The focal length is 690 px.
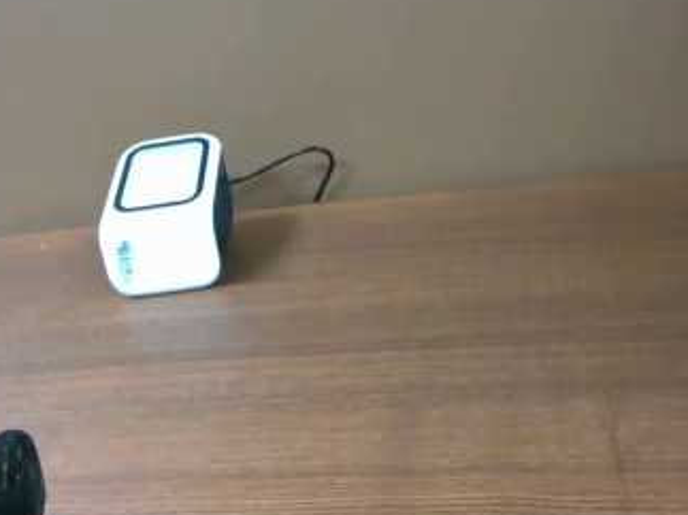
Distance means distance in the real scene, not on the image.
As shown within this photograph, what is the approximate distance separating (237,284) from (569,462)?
0.293m

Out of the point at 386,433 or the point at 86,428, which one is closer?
the point at 386,433

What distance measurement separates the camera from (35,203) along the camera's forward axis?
2.316ft

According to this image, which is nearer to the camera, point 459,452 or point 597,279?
point 459,452

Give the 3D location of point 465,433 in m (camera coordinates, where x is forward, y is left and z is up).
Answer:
(0.359, -0.063, -0.090)

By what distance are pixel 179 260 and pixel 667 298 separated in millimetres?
343

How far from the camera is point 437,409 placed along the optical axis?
14.91 inches

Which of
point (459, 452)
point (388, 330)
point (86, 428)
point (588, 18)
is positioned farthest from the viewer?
point (588, 18)

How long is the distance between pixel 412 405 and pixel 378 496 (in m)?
0.063

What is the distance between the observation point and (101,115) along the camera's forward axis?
2.130ft

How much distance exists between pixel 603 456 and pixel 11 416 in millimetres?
345

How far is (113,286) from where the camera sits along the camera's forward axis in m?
0.540

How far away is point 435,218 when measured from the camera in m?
0.579

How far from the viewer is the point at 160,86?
2.058ft

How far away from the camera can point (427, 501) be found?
1.069ft

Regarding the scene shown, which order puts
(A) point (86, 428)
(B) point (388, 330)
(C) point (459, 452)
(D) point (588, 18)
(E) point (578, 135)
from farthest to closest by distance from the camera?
(E) point (578, 135)
(D) point (588, 18)
(B) point (388, 330)
(A) point (86, 428)
(C) point (459, 452)

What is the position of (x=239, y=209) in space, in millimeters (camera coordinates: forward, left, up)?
(676, 100, 47)

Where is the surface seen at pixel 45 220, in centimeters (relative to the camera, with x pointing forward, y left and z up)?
(71.4, 30.2, 3.9)

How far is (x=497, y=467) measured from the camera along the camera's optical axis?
13.22 inches

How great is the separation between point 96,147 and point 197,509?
0.425 m

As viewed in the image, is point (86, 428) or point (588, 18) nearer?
point (86, 428)

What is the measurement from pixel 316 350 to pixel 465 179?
10.31 inches

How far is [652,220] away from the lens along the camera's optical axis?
51.5 cm
